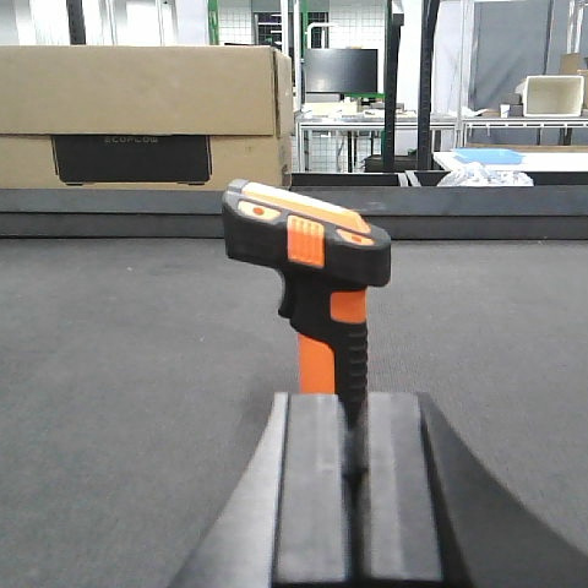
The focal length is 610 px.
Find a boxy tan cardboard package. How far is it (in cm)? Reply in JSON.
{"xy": [88, 116], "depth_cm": 94.7}
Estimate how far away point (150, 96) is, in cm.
94.0
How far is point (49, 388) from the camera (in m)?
0.505
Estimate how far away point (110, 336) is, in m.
0.608
